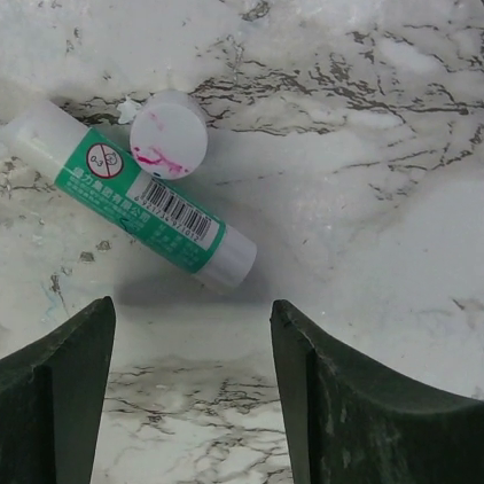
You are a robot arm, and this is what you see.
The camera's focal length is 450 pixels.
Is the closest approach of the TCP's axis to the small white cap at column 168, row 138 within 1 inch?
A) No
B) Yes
A)
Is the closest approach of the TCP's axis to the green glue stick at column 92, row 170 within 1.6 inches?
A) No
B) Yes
A)
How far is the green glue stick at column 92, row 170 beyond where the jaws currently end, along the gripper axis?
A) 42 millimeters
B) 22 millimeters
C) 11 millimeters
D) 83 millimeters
C)
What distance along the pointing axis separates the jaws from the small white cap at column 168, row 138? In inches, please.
0.5 inches
